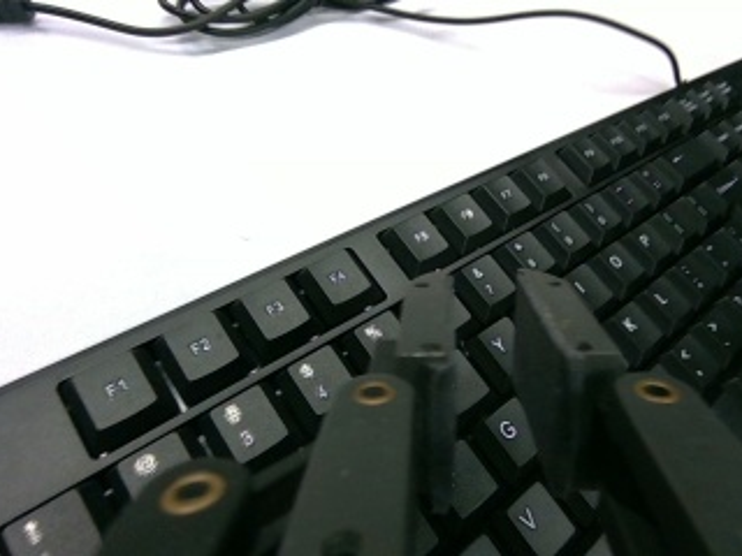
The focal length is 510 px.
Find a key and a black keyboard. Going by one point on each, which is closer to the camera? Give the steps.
Key: pixel (342, 293), depth ~ 13.4 cm
Black keyboard: pixel (659, 207), depth ~ 19.7 cm
Depths: 13.4 < 19.7
Closer to the camera: key
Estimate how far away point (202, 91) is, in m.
0.19
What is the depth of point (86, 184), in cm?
15.6
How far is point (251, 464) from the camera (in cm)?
10.9
